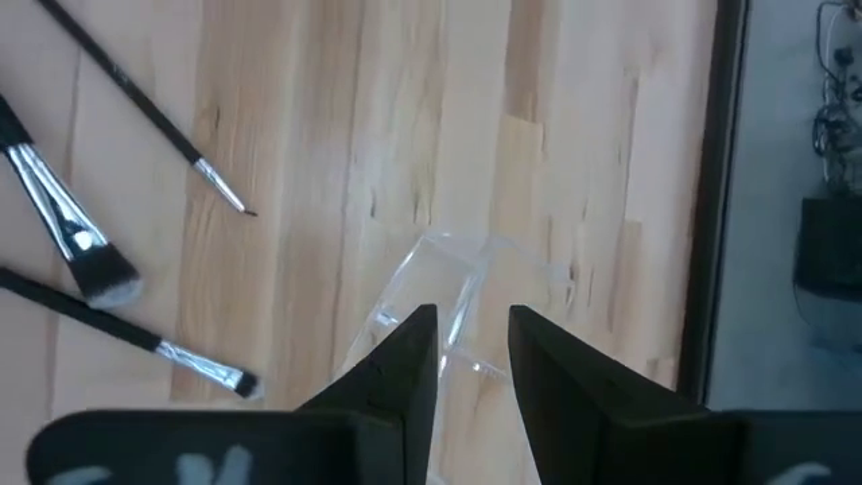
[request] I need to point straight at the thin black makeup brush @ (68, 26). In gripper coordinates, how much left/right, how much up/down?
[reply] The in-plane displacement from the gripper axis to the thin black makeup brush @ (68, 26) amounts to 6.3 inches left and 3.0 inches up.
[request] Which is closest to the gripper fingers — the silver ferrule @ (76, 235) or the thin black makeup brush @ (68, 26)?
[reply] Comparing distances from the fingertips to the silver ferrule @ (76, 235) and to the thin black makeup brush @ (68, 26), the shorter one belongs to the silver ferrule.
